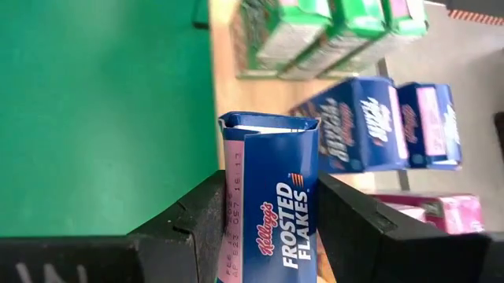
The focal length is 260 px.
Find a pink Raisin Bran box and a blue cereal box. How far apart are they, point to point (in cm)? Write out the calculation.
Pink Raisin Bran box: at (452, 208), depth ~ 19.9 cm
Blue cereal box: at (426, 101), depth ~ 20.4 cm
Gap in the image plane ~ 8.7 cm
Depth gap = 20.4 - 19.9 = 0.5 cm
Distance = sqrt(gap in the image plane**2 + depth gap**2) = sqrt(8.7**2 + 0.5**2) = 8.7 cm
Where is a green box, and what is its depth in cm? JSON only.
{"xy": [357, 27], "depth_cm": 19.9}
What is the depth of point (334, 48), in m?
0.23
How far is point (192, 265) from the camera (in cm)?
6.0
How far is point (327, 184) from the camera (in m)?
0.09
